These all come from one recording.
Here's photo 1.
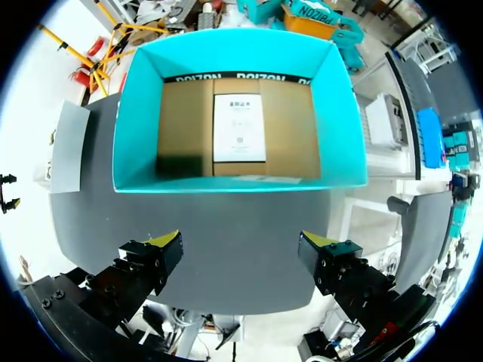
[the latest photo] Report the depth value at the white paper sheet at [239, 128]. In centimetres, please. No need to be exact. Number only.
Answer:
34
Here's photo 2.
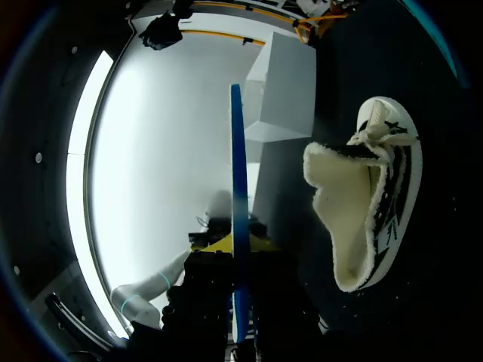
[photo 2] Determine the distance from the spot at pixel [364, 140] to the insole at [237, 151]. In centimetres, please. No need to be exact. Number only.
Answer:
12
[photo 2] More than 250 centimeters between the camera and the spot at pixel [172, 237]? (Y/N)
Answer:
N
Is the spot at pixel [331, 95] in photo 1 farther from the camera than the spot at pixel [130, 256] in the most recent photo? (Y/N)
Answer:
N
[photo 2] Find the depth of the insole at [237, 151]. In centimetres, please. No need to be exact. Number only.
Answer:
9
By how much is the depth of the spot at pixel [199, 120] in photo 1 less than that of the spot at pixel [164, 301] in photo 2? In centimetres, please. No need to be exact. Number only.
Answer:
108
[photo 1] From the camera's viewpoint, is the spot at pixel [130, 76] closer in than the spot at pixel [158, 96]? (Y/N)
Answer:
Y
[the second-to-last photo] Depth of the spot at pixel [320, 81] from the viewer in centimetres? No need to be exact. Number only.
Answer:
28
